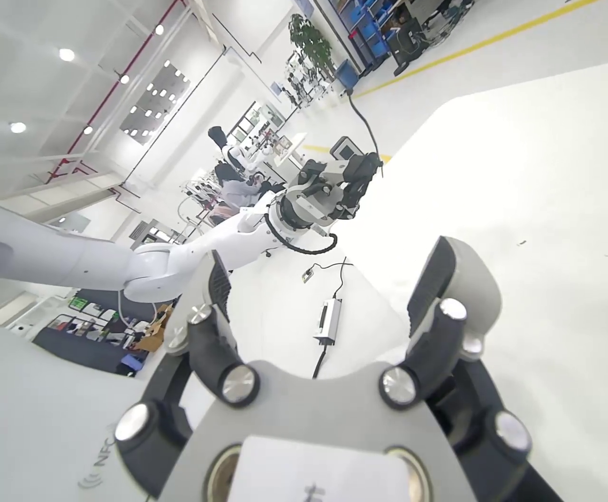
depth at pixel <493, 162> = 0.43 m.
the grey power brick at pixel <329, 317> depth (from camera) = 1.32 m.
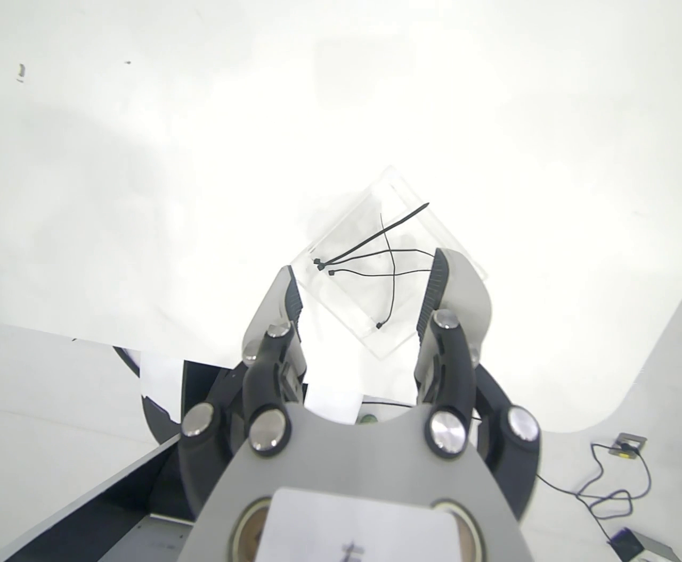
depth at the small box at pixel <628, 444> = 1.02 m.
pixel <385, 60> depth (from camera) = 0.16 m.
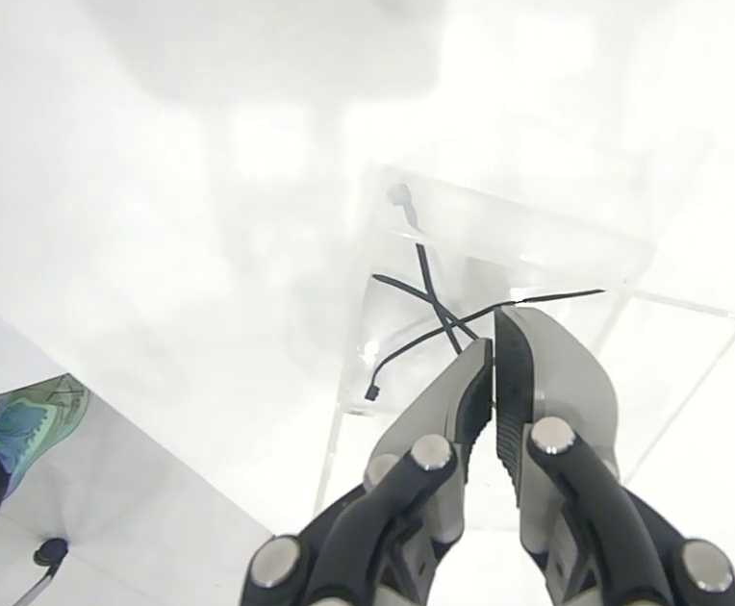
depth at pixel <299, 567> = 0.07 m.
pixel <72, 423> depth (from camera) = 1.05 m.
